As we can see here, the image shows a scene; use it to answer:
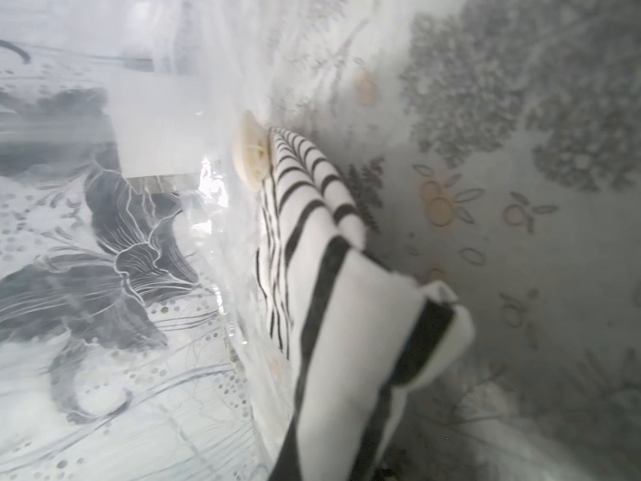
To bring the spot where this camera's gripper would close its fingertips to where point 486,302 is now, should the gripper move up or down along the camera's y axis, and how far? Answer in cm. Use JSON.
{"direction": "up", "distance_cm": 3.2}

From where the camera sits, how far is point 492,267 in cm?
8.3

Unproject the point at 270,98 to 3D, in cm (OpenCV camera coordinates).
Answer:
(-4.0, -10.6, 21.6)

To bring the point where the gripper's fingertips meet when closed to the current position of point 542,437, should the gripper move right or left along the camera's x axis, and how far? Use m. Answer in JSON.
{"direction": "right", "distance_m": 0.064}

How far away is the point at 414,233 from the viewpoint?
10.9 cm

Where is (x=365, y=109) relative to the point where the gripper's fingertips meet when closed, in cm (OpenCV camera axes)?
(1.8, -10.6, 2.6)

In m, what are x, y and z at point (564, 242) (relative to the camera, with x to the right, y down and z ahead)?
(0.061, 0.001, 0.066)

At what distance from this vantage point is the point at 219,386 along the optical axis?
27.96 inches

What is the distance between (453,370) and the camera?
4.08 inches

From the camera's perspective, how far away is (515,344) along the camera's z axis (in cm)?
8.1

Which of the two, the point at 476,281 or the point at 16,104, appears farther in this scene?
the point at 16,104

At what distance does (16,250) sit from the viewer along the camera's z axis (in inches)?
22.28

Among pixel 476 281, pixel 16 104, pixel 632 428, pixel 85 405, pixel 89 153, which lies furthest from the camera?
pixel 89 153

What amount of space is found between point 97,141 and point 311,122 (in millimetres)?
724

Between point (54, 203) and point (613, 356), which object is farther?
point (54, 203)

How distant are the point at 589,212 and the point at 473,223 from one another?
0.028m

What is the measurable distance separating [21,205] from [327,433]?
82.3 centimetres

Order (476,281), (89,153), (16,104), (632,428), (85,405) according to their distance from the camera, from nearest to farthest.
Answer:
(632,428)
(476,281)
(16,104)
(85,405)
(89,153)

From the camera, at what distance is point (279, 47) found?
0.186 metres

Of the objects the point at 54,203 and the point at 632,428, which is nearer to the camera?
the point at 632,428

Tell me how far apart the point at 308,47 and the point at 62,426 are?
82.4cm

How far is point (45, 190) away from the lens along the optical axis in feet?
1.952

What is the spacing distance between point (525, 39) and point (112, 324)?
0.801 m

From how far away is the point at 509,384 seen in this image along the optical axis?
85 mm

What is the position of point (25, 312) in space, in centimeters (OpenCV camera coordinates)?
(-60.7, 13.8, 56.2)

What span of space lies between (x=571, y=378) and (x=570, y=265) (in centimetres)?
2.9

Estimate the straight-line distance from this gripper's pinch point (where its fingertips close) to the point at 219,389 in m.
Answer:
0.740
